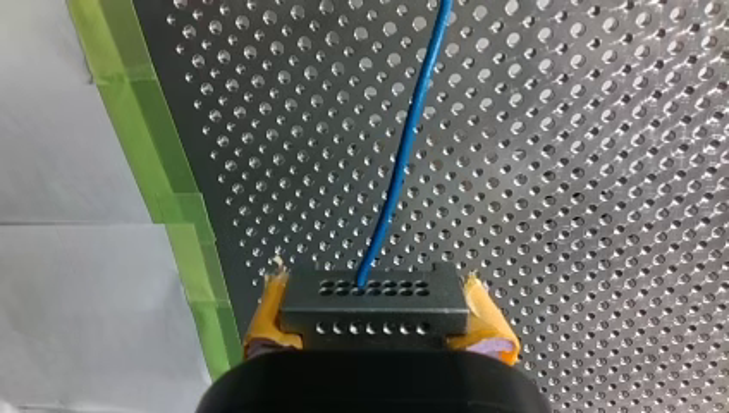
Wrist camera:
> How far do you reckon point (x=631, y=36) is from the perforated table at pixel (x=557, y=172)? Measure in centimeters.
It comes to 10.0 cm.
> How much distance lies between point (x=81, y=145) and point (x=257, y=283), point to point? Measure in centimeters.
Close to 18.1 cm.
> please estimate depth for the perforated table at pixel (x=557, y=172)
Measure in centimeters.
Roughly 38.2 cm from the viewpoint.
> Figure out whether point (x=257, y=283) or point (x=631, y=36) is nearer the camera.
Looks like point (x=631, y=36).
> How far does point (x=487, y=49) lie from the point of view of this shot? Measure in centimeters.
The depth is 34.8 cm.
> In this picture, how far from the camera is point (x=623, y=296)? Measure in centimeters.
Roughly 42.3 cm.
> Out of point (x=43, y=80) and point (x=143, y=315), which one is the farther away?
Point (x=143, y=315) lies farther out.
